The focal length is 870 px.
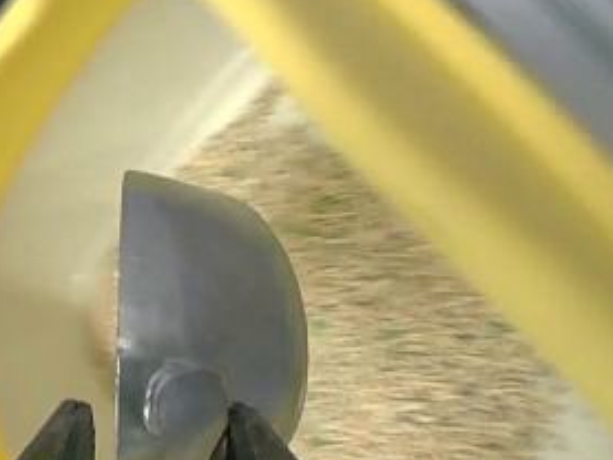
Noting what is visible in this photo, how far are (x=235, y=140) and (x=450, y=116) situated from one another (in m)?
0.195

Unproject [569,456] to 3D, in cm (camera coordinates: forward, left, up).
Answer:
(32.7, -9.5, -8.3)

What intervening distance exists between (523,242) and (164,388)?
0.102m

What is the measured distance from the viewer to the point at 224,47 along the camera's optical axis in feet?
1.312

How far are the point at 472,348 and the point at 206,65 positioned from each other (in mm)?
174

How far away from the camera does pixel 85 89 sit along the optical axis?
14.96 inches

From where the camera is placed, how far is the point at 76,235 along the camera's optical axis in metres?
0.442

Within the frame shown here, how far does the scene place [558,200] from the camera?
0.238 meters

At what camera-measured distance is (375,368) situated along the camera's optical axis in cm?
36.4

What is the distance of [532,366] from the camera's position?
33.2 cm

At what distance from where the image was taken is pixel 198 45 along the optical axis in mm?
393

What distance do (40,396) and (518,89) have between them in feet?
0.920

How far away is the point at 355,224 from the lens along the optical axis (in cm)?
37.9

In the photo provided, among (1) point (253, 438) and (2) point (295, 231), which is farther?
(2) point (295, 231)

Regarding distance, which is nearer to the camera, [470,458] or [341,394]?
[470,458]

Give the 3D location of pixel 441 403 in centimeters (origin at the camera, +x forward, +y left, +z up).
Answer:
(34.8, -5.2, -6.9)

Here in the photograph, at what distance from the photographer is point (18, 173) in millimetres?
388

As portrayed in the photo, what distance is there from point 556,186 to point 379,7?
7.2 centimetres

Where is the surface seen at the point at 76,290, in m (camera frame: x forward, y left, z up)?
(0.457, 0.124, -0.033)

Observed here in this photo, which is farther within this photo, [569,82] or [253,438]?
[569,82]

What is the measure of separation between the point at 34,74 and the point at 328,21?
141mm

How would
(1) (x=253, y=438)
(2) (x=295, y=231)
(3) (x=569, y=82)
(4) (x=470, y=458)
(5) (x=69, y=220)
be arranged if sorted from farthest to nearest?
(5) (x=69, y=220)
(2) (x=295, y=231)
(3) (x=569, y=82)
(4) (x=470, y=458)
(1) (x=253, y=438)

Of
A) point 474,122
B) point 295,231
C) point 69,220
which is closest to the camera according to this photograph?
point 474,122
